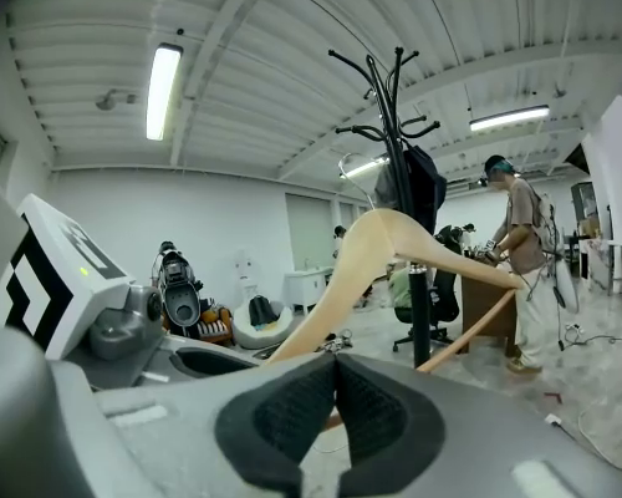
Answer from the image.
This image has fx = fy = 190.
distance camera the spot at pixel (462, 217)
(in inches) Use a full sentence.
Measured from the camera, the spot at pixel (462, 217) is 157.9 inches away.
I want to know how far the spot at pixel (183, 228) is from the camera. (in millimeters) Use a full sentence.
The distance from the camera to the spot at pixel (183, 228) is 2761 millimeters.
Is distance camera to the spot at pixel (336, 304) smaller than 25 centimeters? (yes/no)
Yes.
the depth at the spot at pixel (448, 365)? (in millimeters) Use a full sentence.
The estimated depth of the spot at pixel (448, 365) from the camera is 1187 millimeters.
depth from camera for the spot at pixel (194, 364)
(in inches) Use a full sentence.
The range from the camera to the spot at pixel (194, 364) is 4.4 inches.
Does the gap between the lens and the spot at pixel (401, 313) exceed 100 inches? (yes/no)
No.
